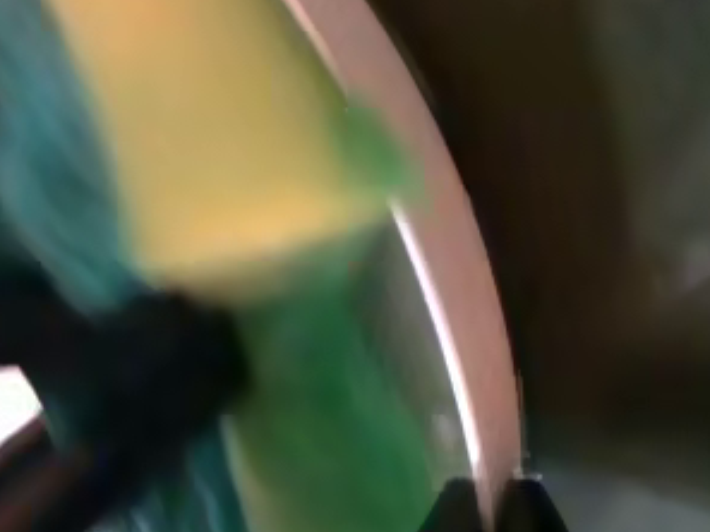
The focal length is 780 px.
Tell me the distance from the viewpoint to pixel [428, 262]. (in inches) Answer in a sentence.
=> From where the picture was taken, pixel [428, 262] is about 3.5 inches away.
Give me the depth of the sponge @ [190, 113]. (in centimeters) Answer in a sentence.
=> The sponge @ [190, 113] sits 9.0 centimeters from the camera.
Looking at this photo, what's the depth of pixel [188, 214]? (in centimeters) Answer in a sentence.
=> The distance from the camera to pixel [188, 214] is 9.1 centimeters.
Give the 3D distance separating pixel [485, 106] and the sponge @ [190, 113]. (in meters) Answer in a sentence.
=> A straight line from pixel [485, 106] to the sponge @ [190, 113] would be 0.034 meters long.
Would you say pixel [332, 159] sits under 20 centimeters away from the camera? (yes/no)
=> Yes
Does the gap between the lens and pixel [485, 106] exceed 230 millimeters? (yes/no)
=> No
